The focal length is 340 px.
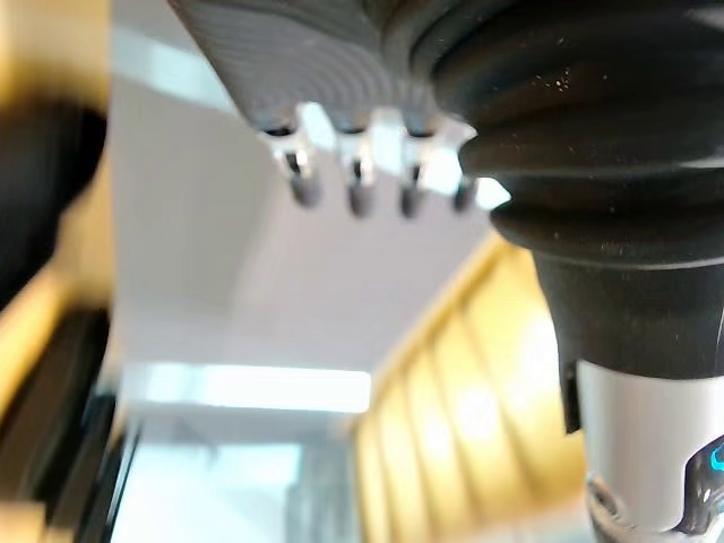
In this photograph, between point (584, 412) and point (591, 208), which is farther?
point (584, 412)

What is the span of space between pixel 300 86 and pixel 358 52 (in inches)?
0.88

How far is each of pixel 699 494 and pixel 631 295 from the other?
0.186 feet

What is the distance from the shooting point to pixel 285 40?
7.4 centimetres

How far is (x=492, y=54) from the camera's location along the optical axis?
0.057 metres

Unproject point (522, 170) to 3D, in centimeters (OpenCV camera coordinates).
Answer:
(2.7, -2.1, 6.3)

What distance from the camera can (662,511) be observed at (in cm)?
8.6

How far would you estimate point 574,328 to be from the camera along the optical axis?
8.4 centimetres

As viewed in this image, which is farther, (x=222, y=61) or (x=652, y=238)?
(x=222, y=61)

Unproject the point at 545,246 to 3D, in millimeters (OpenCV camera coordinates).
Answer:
(35, -8, 70)

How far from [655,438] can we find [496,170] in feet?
0.233

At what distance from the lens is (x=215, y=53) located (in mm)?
76

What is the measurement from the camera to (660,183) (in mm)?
54

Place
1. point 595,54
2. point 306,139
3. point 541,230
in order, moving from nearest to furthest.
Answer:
point 595,54
point 541,230
point 306,139

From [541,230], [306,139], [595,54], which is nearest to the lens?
[595,54]

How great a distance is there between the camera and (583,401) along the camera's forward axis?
9.1 cm

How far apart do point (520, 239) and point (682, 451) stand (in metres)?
0.061

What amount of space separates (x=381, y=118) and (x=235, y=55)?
0.140 ft

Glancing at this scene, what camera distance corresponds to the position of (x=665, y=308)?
6.7cm

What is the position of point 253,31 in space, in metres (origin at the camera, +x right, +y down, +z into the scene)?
(-0.025, -0.054, 0.072)

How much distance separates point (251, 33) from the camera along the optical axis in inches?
2.85
